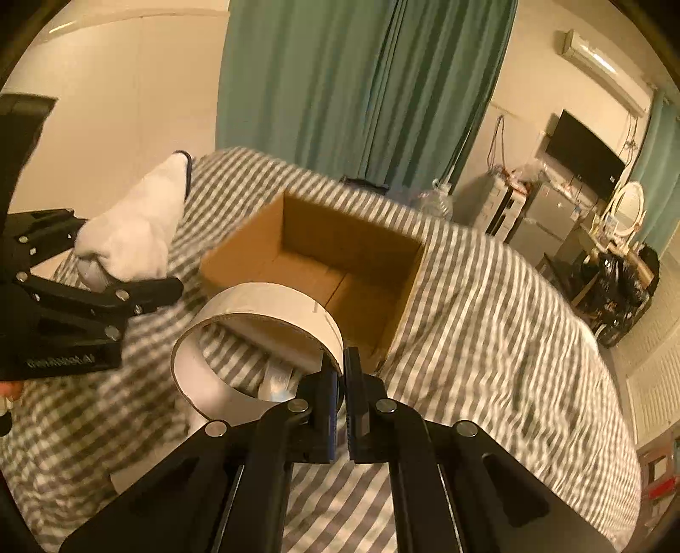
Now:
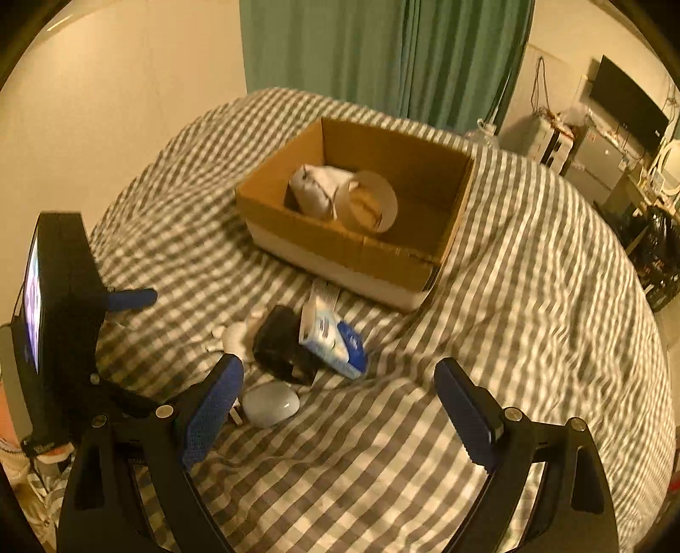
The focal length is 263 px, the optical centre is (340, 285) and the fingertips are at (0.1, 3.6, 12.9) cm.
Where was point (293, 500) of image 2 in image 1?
out of view
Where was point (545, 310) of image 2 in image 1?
[487, 381]
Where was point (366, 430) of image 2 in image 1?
[322, 497]
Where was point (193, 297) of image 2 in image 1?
[156, 369]
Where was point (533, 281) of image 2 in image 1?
[475, 355]
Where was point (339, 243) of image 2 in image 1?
[290, 333]
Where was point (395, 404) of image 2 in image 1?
[346, 475]
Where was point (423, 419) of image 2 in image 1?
[371, 487]
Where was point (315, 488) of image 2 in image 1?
[282, 545]
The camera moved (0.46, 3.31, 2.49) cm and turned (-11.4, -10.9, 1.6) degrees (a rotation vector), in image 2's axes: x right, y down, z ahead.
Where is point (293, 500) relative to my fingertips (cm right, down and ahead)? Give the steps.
Same point in image 1: out of view, so can't triangulate
Depth ≈ 12.2 cm
Right of the camera ≈ -2.9 cm
Down from the camera ≈ 13.5 cm
From the fingertips = (right, down, depth) − fingertips = (-2.9, 13.5, 12.2) − (0.1, 3.6, 12.9) = (-3.0, 9.9, -0.7) cm
Between the fingers? no
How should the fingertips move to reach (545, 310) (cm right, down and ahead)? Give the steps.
Same point in image 1: (487, 381)
Lens distortion: too large to triangulate
Depth ≈ 22.4 cm
Right of the camera ≈ 22.8 cm
Down from the camera ≈ 2.8 cm
From the fingertips = (right, down, depth) − fingertips = (22.8, 2.8, 22.4) − (0.1, 3.6, 12.9) = (22.7, -0.8, 9.5) cm
Between the fingers? no
